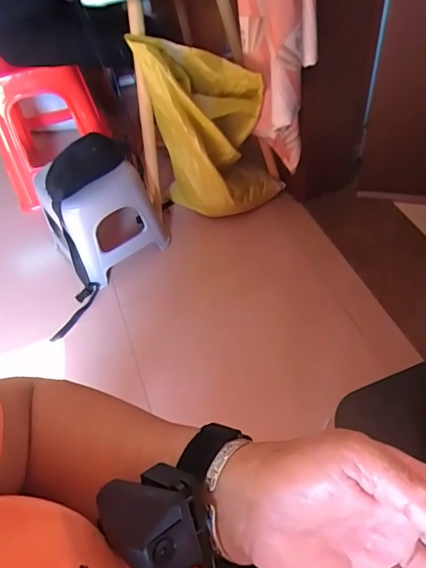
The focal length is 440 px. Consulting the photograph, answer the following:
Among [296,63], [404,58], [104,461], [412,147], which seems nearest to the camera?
[104,461]

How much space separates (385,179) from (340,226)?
0.22 meters

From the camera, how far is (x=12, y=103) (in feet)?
4.54

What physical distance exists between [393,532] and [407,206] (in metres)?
1.44

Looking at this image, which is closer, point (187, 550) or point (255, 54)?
point (187, 550)

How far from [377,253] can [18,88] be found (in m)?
1.21

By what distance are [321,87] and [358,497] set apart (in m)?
1.17

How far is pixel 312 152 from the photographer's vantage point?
1407mm

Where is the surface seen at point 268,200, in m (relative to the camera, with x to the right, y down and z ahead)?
(0.198, -0.303, 1.549)

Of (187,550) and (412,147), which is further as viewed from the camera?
(412,147)

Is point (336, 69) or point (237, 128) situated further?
point (237, 128)

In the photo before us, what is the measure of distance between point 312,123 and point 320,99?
0.288 ft

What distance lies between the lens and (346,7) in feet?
3.30

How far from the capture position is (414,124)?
1.30m

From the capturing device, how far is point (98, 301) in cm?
137.4

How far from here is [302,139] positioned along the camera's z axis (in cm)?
134.3

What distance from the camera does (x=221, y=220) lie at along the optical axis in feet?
5.02

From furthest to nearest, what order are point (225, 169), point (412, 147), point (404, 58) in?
point (225, 169) > point (412, 147) > point (404, 58)

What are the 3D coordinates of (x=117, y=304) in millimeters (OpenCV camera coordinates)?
(-287, 60, 1347)

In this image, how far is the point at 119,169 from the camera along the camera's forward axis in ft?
4.25

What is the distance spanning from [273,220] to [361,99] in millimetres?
466

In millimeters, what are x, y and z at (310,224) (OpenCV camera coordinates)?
(325, -199, 1442)

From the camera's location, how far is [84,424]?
0.31 metres
